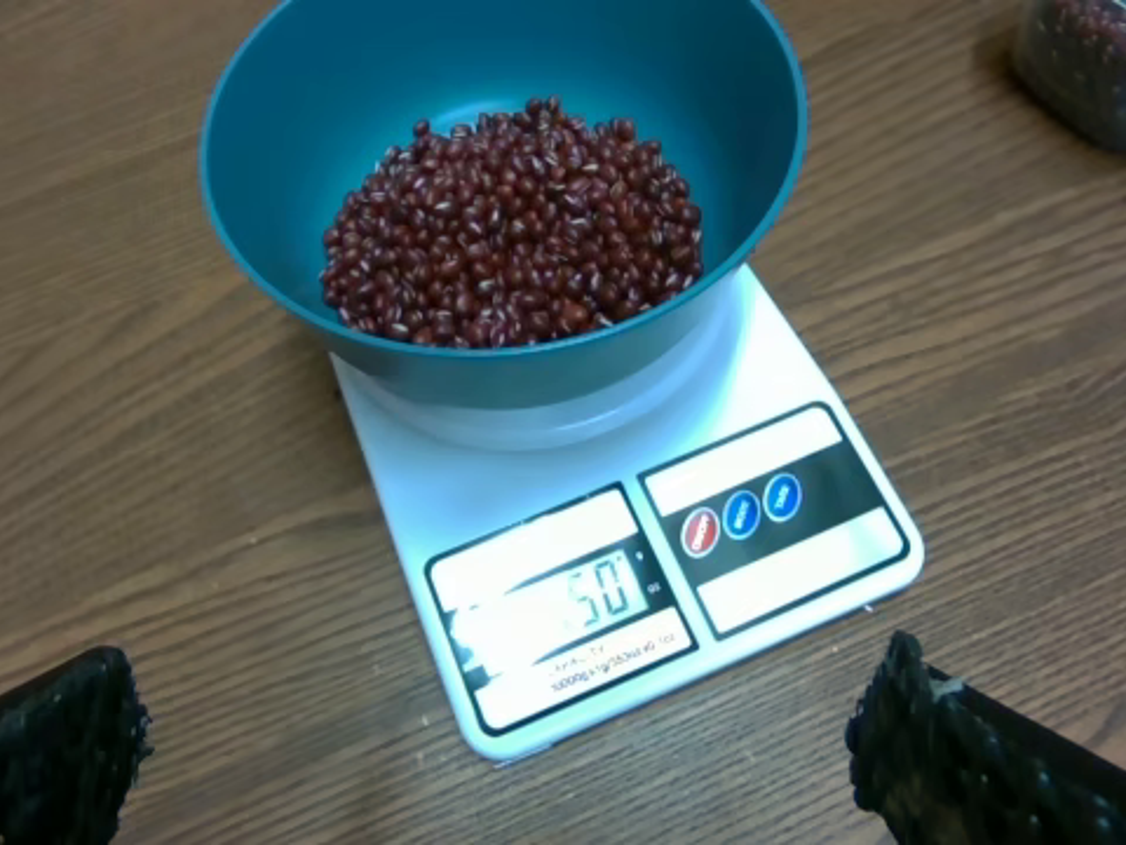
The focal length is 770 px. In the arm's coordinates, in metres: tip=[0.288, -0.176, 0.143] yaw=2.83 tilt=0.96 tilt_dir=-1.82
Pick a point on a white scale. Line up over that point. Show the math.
White scale: pixel (775, 353)
Where the gripper would land: (548, 777)
Error right in the picture: about 0.079 m
Error up in the picture: about 0.129 m
Picture right, in the arm's axes = (cos(yaw), sin(yaw)) = (cos(2.83), sin(2.83)) = (-0.952, 0.307)
Picture up, in the arm's axes = (-sin(yaw), cos(yaw)) = (-0.307, -0.952)
Move = error right * picture right + error up * picture up = 0.079 * (-0.952, 0.307) + 0.129 * (-0.307, -0.952) = (-0.115, -0.099) m
Target = tip + move = (0.288, -0.176) + (-0.115, -0.099) = (0.173, -0.275) m
Length of the move = sqrt((-0.115)^2 + (-0.099)^2) = 0.152 m
Lined up before moving (within 0.02 m)? 0.152 >= 0.02, so no
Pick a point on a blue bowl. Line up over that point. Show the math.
Blue bowl: pixel (259, 146)
Where the gripper would land: (548, 777)
Error right in the picture: about -0.085 m
Error up in the picture: about 0.171 m
Picture right, in the arm's axes = (cos(yaw), sin(yaw)) = (cos(2.83), sin(2.83)) = (-0.952, 0.307)
Picture up, in the arm's axes = (-sin(yaw), cos(yaw)) = (-0.307, -0.952)
Move = error right * picture right + error up * picture up = -0.085 * (-0.952, 0.307) + 0.171 * (-0.307, -0.952) = (0.028, -0.189) m
Target = tip + move = (0.288, -0.176) + (0.028, -0.189) = (0.316, -0.365) m
Length of the move = sqrt(0.028^2 + (-0.189)^2) = 0.191 m
Lined up before moving (within 0.02 m)? 0.191 >= 0.02, so no
